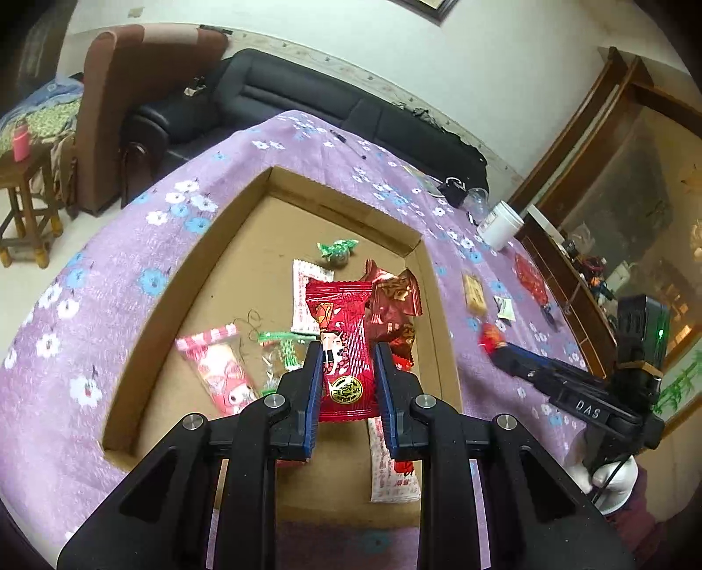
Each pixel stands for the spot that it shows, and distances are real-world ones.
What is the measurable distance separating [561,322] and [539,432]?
1.478 ft

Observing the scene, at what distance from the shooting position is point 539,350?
39.3 centimetres

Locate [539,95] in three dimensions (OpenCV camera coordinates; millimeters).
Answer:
(1376, -1375, 1198)

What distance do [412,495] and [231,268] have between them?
213mm

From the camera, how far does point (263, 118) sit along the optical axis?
116.0 centimetres

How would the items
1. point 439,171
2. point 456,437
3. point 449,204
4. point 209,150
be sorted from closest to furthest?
point 456,437 < point 209,150 < point 449,204 < point 439,171

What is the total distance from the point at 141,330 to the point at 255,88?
5.173 feet

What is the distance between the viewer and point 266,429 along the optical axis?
66 millimetres

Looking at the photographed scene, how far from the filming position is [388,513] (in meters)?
0.127

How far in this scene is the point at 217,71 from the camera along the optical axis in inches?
40.77

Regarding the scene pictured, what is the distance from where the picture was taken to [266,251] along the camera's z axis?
0.760ft

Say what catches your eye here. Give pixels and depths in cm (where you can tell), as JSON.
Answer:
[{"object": "pink-and-white packet", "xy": [217, 371], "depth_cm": 12.9}, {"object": "floral purple tablecloth", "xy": [110, 281]}, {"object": "red snack packet", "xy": [345, 347]}, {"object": "cardboard tray", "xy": [176, 281], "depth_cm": 13.5}, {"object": "dark sofa", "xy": [285, 101], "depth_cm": 119.5}, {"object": "green candy", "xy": [337, 251], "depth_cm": 26.0}]

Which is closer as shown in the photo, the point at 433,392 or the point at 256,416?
the point at 256,416

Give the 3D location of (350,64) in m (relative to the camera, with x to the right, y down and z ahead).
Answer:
(0.015, -1.359, 1.247)

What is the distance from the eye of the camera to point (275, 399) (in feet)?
0.257

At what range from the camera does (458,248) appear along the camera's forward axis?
0.464 m

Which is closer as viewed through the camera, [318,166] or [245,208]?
[245,208]

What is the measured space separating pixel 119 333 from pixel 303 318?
12.9cm
